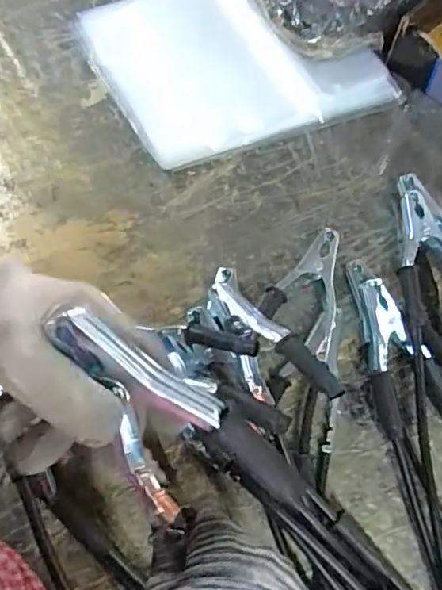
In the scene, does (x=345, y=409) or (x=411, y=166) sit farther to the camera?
(x=411, y=166)

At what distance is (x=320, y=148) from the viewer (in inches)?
24.46

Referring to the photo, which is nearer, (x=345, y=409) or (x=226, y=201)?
(x=345, y=409)

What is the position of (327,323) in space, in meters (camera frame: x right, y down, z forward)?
(0.103, 0.029, 0.503)

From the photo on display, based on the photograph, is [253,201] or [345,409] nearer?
[345,409]

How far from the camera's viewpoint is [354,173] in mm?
602

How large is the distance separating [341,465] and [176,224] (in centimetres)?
30.0

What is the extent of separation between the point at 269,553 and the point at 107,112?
53.5cm

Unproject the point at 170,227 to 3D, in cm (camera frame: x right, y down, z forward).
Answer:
(-5.3, -7.2, 58.2)

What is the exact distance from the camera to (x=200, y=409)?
0.834 feet

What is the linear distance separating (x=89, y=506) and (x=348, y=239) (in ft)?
1.21

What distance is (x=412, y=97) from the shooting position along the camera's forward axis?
645 millimetres

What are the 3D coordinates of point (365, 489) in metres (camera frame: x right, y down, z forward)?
(0.133, 0.178, 0.475)

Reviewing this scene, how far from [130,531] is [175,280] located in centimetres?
24.0

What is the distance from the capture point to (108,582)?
44.8cm

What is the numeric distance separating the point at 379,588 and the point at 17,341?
351 mm

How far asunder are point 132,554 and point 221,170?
0.40 meters

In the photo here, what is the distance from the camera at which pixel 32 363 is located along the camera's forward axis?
0.23 meters

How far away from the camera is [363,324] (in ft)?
1.68

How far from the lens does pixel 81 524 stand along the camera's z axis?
43.0 centimetres

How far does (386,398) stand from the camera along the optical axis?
1.544ft
